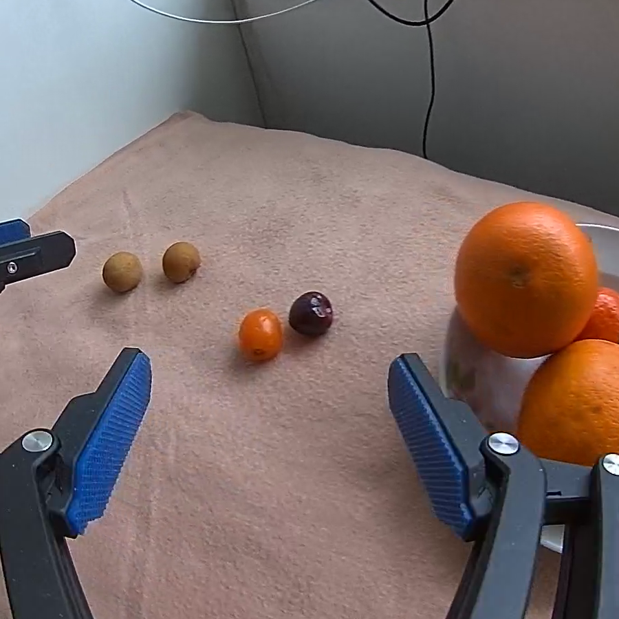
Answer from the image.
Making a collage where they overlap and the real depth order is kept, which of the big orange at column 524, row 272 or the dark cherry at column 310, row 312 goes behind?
the dark cherry

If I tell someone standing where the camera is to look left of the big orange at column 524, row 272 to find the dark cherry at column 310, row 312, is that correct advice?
yes

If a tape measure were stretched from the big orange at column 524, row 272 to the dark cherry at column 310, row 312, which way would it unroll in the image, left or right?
left

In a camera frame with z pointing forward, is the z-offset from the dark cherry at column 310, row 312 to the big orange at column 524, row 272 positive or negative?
negative

